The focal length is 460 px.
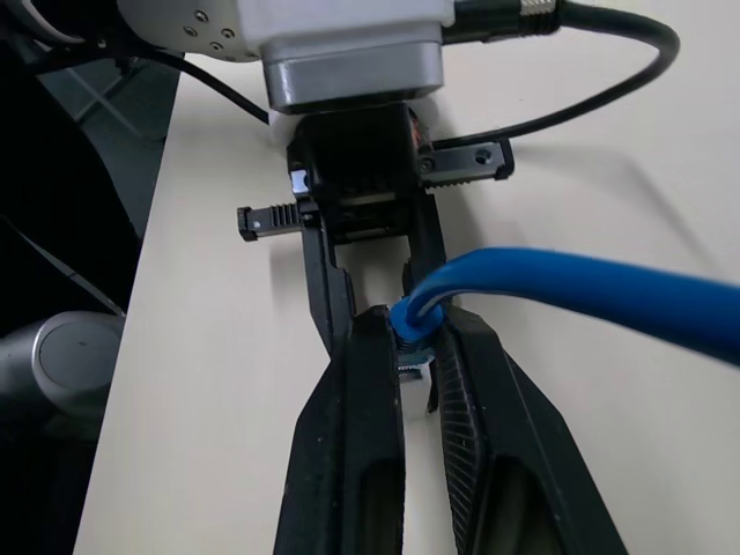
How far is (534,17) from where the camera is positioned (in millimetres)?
111

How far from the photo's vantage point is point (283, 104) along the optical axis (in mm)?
95

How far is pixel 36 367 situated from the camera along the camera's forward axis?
1.001 feet

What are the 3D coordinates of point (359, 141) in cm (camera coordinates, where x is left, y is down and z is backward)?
(0.2, -4.2, -14.1)

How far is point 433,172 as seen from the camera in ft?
0.490

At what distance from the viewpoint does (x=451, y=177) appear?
0.151 metres

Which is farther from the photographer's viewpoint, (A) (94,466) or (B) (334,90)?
(A) (94,466)

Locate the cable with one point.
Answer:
(556, 278)

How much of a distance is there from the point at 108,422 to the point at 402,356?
0.498 ft

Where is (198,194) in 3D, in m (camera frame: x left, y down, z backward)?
(0.089, -0.044, -0.244)

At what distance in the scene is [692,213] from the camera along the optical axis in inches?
7.71

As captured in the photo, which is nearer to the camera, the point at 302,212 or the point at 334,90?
the point at 334,90

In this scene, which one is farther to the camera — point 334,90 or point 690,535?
point 690,535

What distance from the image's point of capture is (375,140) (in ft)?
0.462

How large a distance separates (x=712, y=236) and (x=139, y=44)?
0.257 meters

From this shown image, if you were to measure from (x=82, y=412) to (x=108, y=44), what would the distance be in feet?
0.818

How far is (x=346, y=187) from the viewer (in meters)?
0.144

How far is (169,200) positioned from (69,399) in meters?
0.174
